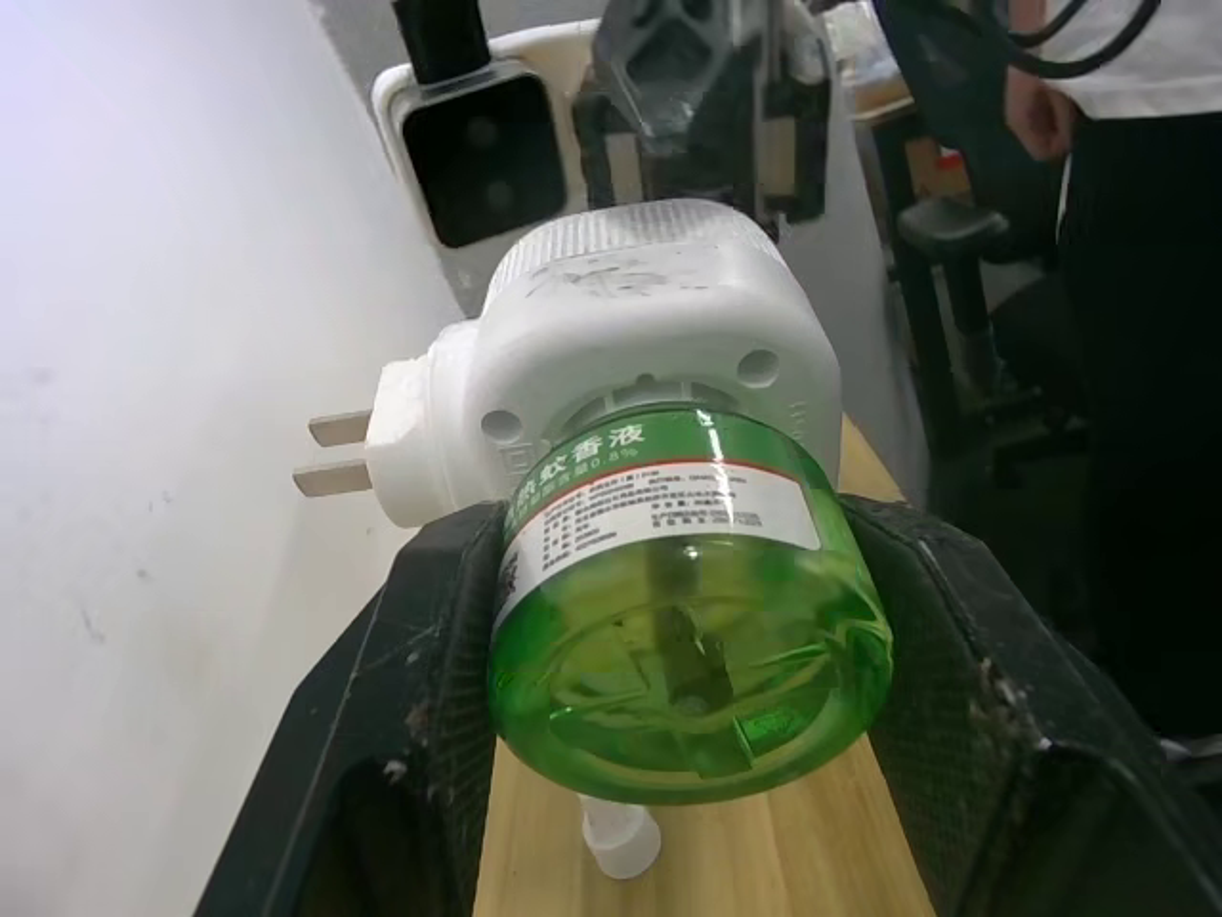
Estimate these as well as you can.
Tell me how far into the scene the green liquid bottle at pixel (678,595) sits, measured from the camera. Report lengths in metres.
0.066 m

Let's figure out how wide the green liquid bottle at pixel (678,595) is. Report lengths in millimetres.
36 mm

